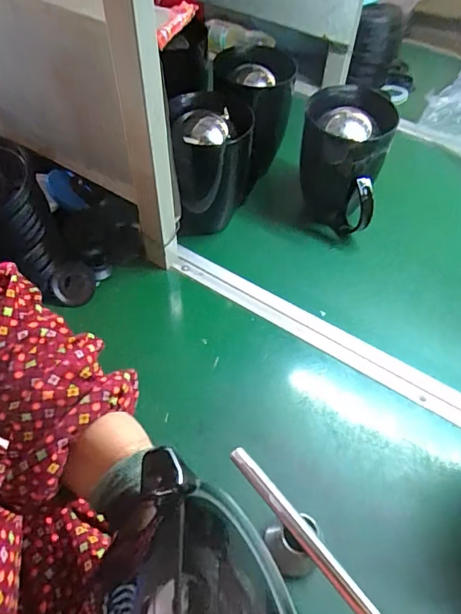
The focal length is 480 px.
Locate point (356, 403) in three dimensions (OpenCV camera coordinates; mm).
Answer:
(160, 123, 606)

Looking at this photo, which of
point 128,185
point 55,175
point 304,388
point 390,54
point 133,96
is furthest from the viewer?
point 390,54

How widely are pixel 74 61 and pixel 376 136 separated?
401mm

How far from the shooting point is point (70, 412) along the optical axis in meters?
0.34

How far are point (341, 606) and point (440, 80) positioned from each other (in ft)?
3.49

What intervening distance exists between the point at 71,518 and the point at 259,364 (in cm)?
30.0

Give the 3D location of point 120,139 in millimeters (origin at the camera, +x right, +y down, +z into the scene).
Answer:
(-144, -218, 623)

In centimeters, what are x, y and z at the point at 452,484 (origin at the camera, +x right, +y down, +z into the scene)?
(25.8, 20.6, 55.4)

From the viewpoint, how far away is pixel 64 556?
15.93 inches

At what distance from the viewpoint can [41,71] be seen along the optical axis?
25.25 inches

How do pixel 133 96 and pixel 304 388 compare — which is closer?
pixel 133 96

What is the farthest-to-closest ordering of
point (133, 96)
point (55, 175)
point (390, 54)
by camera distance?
1. point (390, 54)
2. point (55, 175)
3. point (133, 96)

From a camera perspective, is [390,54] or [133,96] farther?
[390,54]

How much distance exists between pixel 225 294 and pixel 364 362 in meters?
0.22

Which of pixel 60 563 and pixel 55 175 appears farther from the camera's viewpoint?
pixel 55 175

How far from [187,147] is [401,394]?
0.43m

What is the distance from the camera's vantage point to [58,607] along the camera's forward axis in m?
0.36

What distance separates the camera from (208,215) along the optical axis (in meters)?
0.76

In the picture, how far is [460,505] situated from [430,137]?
0.69 m

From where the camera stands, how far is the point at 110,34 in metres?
0.50

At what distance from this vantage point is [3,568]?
0.28 metres

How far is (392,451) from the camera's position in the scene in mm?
575

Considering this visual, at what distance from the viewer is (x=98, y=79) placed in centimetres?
58.1
